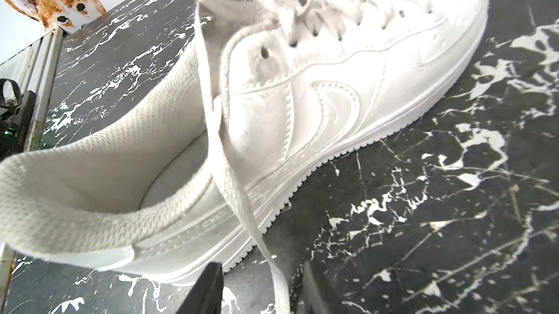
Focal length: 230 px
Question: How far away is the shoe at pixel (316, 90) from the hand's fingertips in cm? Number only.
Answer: 7.6

